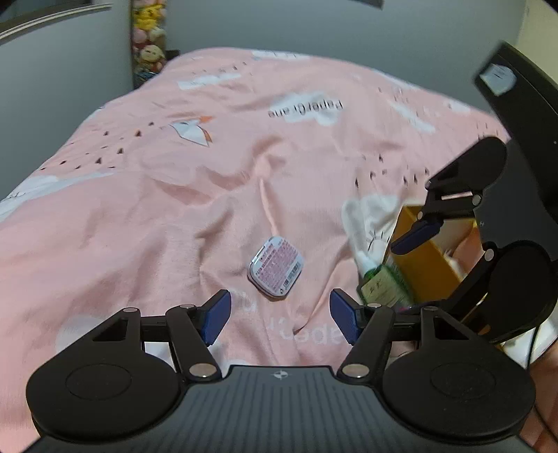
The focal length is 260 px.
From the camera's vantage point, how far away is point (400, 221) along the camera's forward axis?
0.27 m

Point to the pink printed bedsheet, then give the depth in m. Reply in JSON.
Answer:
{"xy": [146, 216], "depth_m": 0.220}

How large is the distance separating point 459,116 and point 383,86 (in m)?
0.38

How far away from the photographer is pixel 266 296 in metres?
0.26

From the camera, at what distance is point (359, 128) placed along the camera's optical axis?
0.51 m

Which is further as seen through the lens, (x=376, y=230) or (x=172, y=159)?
(x=376, y=230)

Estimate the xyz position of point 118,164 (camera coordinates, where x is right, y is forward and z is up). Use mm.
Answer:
(-232, 312, 98)

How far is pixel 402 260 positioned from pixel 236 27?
1.99 meters

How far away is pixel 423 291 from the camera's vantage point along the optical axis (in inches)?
9.25

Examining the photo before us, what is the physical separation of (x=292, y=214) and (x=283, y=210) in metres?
0.01

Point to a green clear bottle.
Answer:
(384, 284)

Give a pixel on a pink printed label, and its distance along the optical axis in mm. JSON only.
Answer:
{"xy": [276, 267], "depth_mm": 262}

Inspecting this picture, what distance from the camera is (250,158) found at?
1.198ft

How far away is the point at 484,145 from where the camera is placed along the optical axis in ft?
0.43

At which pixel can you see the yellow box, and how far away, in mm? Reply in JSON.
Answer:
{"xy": [424, 254], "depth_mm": 232}

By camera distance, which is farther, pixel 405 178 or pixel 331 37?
pixel 331 37

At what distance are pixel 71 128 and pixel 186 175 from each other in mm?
1349

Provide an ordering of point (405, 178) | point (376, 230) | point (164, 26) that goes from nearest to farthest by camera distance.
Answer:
point (376, 230)
point (405, 178)
point (164, 26)

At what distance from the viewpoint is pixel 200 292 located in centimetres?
20.7

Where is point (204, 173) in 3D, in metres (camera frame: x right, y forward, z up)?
(-0.095, 0.308, 0.073)

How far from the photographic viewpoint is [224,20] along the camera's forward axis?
139.3 cm
